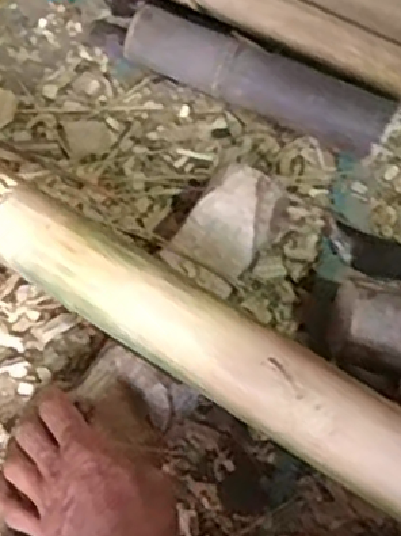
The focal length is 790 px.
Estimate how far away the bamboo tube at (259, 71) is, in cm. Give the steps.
Endpoints: (129, 26), (387, 134)
Physical span ≈ 26.7 cm
Apparent span = √((387 - 129)² + (134 - 26)²) = 280 px
Depth = focal length · physical span / apparent span = 790 · 26.7 / 280 = 75.3 cm
